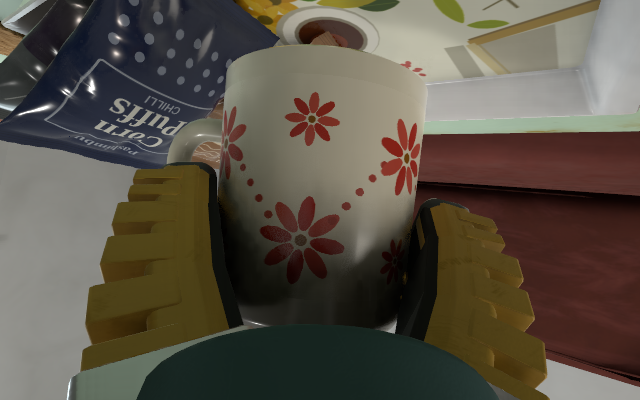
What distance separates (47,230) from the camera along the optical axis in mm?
1779

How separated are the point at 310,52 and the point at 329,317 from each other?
7.6cm

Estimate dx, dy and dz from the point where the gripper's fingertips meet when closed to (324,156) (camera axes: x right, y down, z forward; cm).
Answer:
(0.2, -2.3, -2.6)

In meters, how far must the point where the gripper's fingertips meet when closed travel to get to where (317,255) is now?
0.026

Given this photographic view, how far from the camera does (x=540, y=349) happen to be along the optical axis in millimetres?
69

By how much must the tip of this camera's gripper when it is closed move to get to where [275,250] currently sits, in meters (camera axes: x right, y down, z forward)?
(-0.012, 0.004, -0.025)

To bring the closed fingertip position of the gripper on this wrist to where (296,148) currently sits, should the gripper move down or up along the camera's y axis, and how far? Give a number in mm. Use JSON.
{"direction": "up", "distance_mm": 25}

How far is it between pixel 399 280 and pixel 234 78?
0.283 feet

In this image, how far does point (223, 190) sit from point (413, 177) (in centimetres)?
6.4

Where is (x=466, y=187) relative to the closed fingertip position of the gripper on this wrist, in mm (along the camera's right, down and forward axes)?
(410, -46, 786)

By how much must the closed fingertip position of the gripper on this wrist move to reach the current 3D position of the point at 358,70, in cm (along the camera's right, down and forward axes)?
(1.2, -4.8, -2.5)

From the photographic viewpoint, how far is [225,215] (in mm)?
105

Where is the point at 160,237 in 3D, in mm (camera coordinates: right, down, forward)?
(-38, 9, 76)

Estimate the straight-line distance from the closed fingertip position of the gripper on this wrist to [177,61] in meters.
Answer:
0.147

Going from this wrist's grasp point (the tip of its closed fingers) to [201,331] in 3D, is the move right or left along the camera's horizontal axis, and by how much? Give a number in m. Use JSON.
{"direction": "left", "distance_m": 0.021}

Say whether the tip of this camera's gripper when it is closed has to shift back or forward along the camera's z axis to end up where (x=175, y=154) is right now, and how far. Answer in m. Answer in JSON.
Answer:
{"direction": "forward", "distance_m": 0.027}

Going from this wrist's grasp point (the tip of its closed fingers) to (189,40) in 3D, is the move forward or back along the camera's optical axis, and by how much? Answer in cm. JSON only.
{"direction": "forward", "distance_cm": 7.4}

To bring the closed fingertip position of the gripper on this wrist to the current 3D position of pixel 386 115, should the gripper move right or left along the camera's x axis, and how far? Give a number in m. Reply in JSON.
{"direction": "right", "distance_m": 0.021}

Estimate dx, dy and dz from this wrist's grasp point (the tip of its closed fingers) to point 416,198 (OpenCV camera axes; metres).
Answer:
(0.281, -0.015, 0.823)

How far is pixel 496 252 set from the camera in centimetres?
9.5
